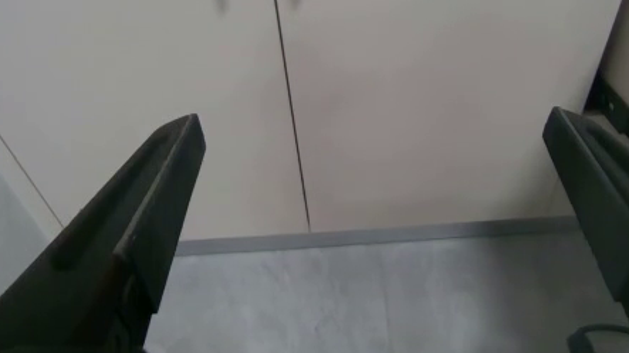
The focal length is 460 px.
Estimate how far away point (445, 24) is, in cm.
53.4
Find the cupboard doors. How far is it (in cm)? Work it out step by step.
Location: (429, 43)
Endpoints: (286, 58), (599, 58)
Apparent span = 599 - 286 = 313 px
Physical span ≈ 39.1 cm
Distance from the camera = focal length * physical span / apparent span = 460 * 39.1 / 313 = 57.5 cm
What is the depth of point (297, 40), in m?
0.534
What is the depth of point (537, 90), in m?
0.605
